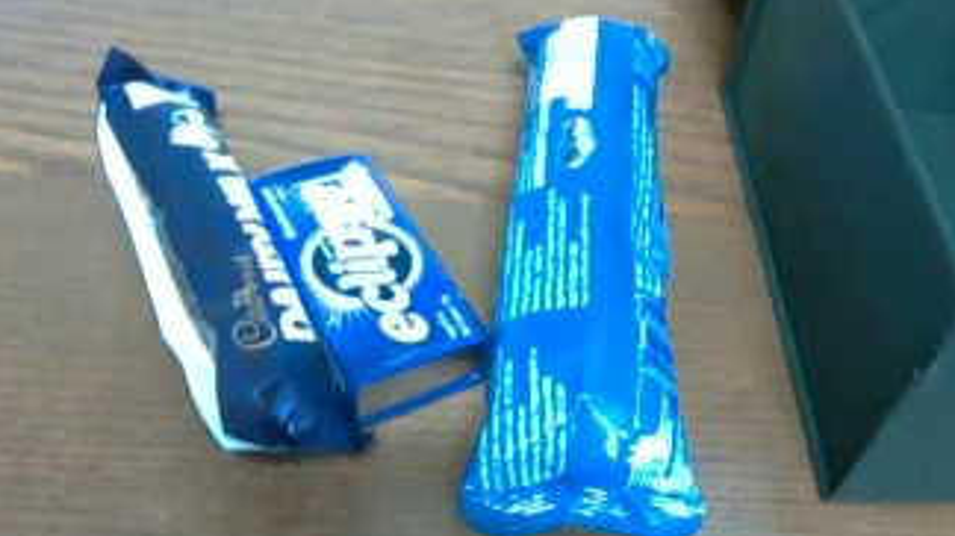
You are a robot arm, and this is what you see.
Input: Which side of the blue Eclipse pack at (402, 331), left or right from the camera's view, is nearer to the blue packet at (579, 457) for a hand to reach in?
Output: Right
Input: To carry the blue packet at (579, 457) over to the blue Eclipse pack at (402, 331), should the arm head toward the left side of the frame?
Output: Yes
